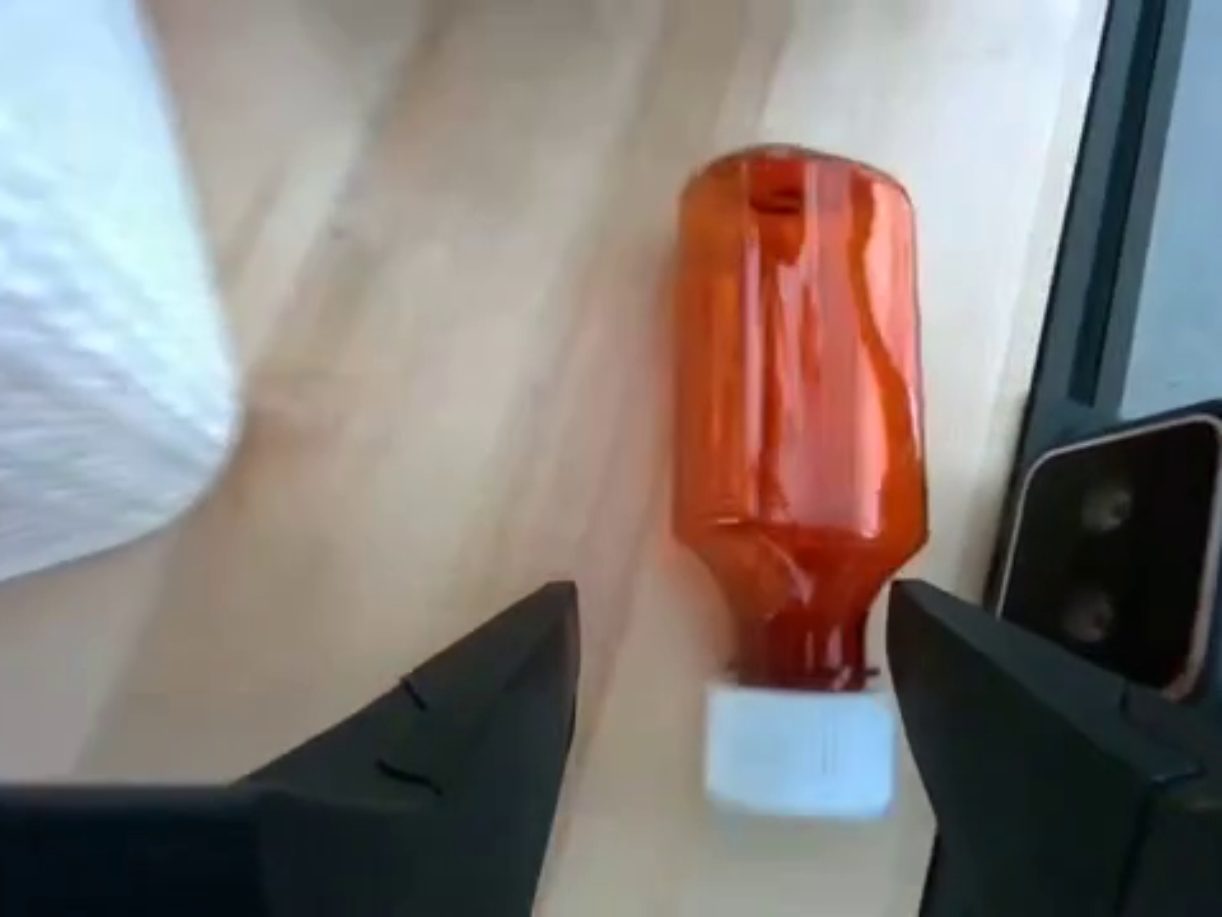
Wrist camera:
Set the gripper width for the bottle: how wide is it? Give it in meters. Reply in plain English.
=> 0.042 meters or so.
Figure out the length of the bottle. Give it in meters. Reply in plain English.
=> Roughly 0.110 meters at its longest.
